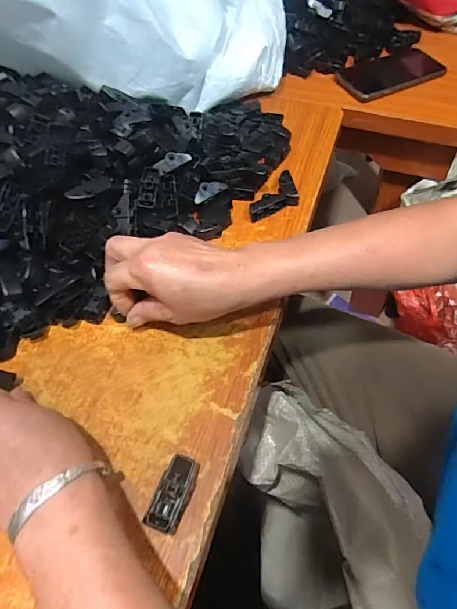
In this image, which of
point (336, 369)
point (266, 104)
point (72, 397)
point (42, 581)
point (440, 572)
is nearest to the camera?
point (42, 581)

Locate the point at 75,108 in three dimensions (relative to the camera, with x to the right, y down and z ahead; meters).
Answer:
(-0.168, -0.222, 0.493)

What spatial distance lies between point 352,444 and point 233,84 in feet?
1.523

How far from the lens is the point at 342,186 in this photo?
128.7 cm

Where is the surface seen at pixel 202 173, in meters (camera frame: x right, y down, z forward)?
(-0.025, -0.143, 0.462)

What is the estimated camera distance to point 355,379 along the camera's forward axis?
51.4 centimetres

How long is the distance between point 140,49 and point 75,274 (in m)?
0.275

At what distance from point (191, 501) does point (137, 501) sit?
0.042 metres

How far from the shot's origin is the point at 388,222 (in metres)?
0.353

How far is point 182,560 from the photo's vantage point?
33.0 cm

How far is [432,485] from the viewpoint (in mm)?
425

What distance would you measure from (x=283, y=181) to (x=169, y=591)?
394 mm

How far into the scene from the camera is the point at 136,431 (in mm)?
380

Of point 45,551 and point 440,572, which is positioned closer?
point 45,551

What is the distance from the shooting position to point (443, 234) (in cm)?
33.6

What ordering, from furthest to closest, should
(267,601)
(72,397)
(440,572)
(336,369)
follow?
1. (267,601)
2. (336,369)
3. (72,397)
4. (440,572)

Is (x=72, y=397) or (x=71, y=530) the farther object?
(x=72, y=397)

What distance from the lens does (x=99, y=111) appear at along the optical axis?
1.648ft

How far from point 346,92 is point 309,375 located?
41.5 cm

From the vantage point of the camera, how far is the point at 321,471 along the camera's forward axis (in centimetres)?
44.2

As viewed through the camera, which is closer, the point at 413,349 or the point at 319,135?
the point at 413,349

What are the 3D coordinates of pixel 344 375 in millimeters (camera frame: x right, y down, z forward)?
(144, 83, 520)

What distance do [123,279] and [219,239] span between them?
143 millimetres
